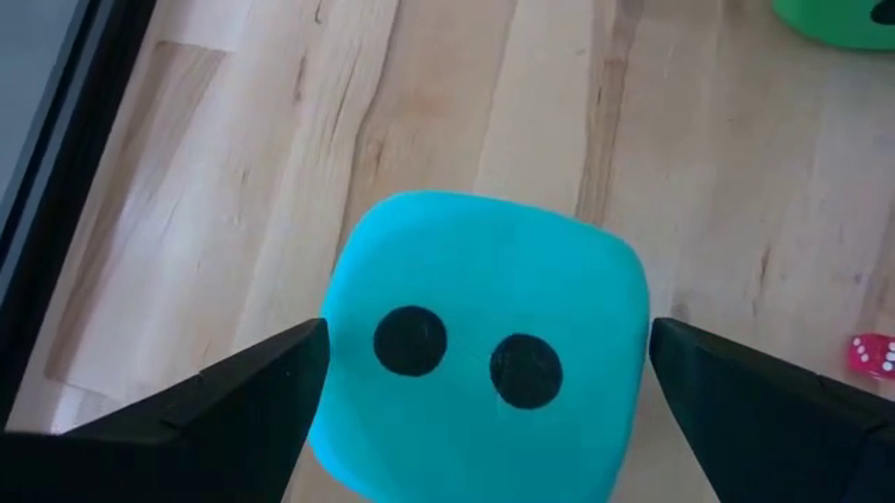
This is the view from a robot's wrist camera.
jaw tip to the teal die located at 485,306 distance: 7 millimetres
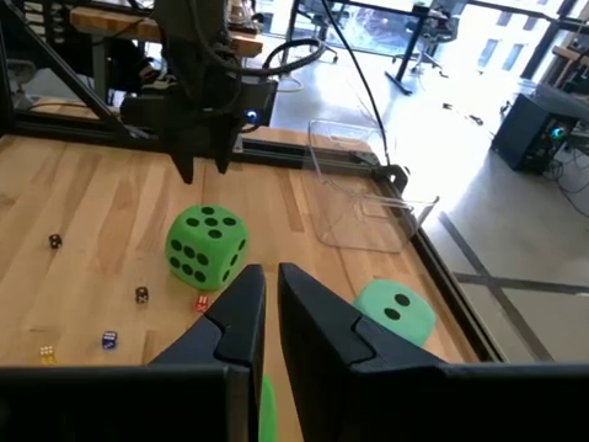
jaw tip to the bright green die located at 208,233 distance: 372 millimetres
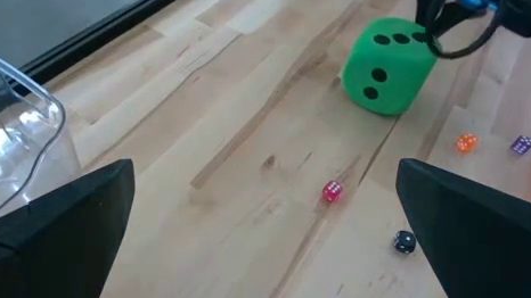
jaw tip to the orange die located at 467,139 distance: 355 millimetres
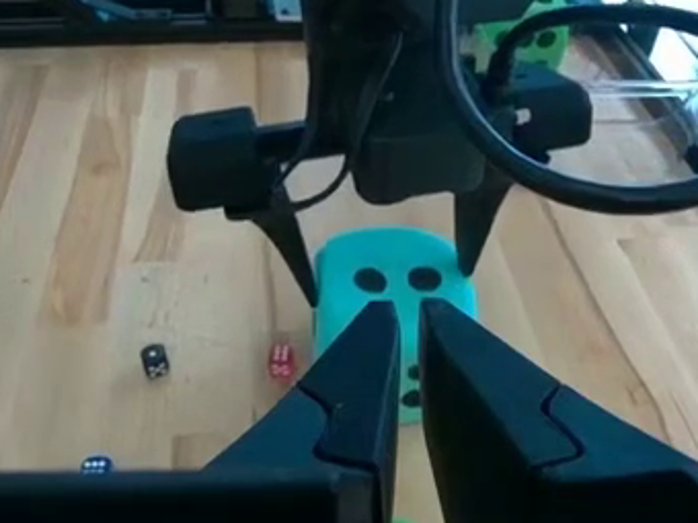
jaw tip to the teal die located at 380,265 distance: 245 millimetres
